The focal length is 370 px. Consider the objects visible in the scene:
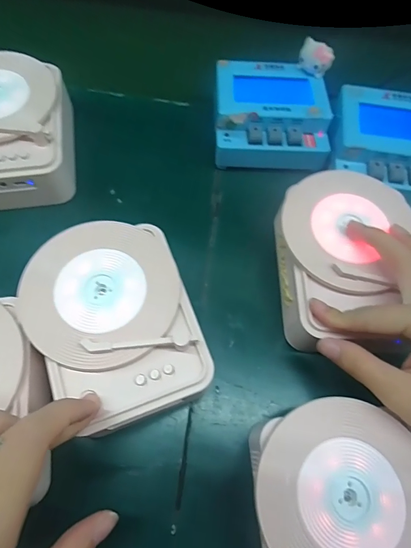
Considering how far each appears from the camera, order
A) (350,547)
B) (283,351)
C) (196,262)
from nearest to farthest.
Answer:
(350,547) < (283,351) < (196,262)

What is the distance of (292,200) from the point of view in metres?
0.28

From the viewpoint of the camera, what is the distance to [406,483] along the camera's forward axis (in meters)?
0.20

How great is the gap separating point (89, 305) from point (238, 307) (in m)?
0.12

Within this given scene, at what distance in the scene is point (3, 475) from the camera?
0.15 metres

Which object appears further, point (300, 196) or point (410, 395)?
point (300, 196)

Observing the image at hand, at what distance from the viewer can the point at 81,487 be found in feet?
0.78

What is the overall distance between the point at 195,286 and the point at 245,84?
0.20 m

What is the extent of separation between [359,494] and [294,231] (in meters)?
0.17

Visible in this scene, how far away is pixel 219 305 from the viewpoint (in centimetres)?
29.3

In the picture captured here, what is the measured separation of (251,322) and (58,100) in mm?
249

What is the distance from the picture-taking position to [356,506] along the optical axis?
0.20 meters

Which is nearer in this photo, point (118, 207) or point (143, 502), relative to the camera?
point (143, 502)

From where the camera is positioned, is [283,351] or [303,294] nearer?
[303,294]

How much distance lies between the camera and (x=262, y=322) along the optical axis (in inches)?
11.35

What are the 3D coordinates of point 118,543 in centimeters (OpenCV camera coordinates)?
(-5.3, 16.4, 22.5)

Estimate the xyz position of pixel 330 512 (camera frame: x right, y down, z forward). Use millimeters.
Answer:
(67, 128, 197)

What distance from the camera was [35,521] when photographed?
0.738 feet

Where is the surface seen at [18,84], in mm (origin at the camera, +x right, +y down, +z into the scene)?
(-159, -161, 313)

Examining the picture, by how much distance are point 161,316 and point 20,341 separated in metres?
0.09

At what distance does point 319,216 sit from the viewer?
27.4 cm

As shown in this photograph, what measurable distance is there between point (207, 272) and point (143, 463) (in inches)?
5.78

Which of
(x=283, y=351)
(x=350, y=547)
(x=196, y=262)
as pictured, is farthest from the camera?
(x=196, y=262)
